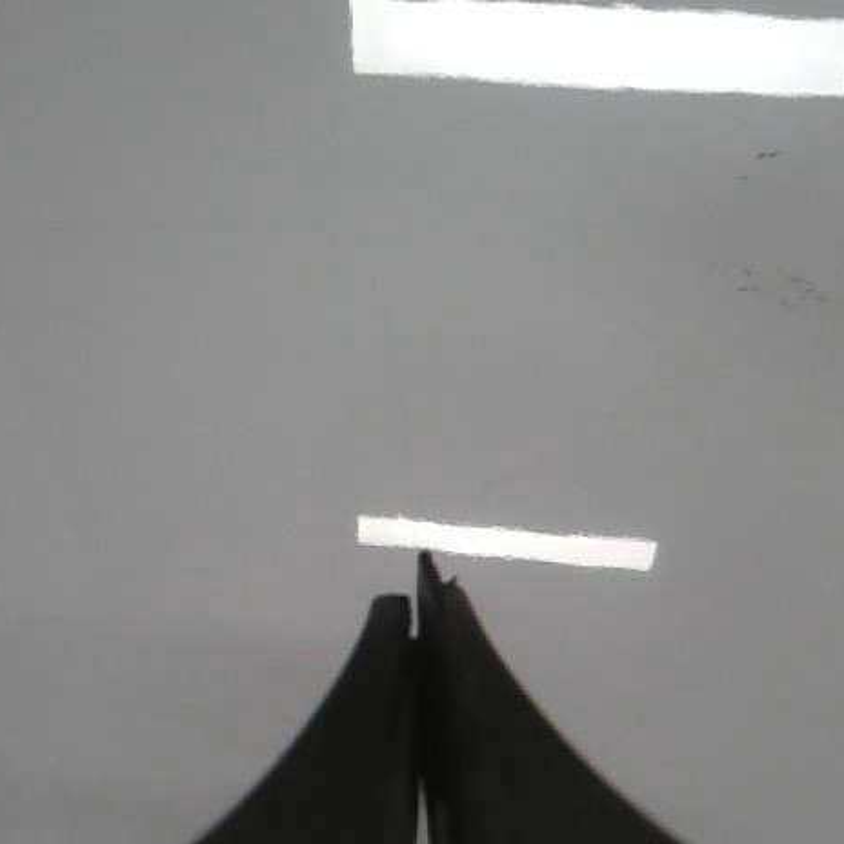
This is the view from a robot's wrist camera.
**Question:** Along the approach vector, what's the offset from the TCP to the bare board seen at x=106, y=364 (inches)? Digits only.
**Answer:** 9.5

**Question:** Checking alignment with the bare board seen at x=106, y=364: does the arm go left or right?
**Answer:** left

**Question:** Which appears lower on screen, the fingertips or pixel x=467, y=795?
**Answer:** pixel x=467, y=795

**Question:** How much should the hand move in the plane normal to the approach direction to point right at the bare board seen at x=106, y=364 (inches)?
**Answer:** 4.9 left, 1.4 down

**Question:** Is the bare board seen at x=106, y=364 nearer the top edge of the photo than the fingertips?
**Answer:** yes

